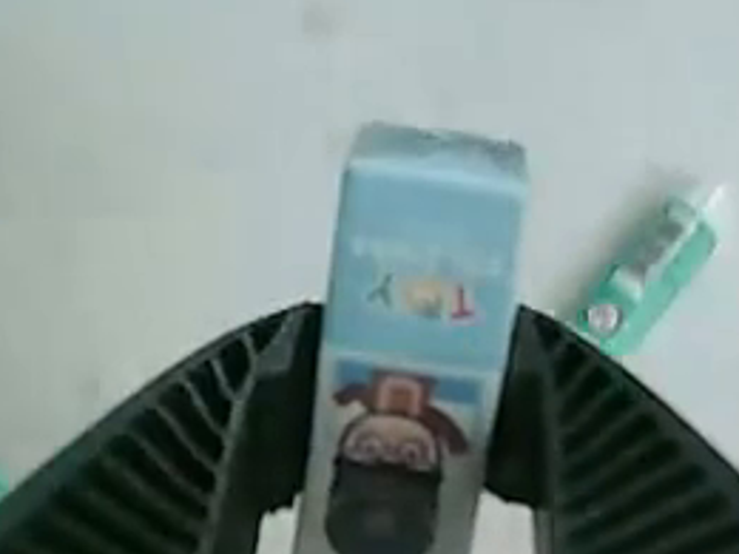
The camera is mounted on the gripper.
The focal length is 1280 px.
- The little green-and-white tube at pixel (640, 271) is how far from the camera? Give it in mm. Answer in JSON.
- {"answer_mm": 353}
- What's the camera depth reading for the small light-blue box at pixel (427, 228)? Give it in mm. Answer in JSON.
- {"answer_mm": 126}
- What's the distance from my viewpoint to pixel (430, 379)? Give it in mm. Answer in JSON.
- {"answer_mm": 130}
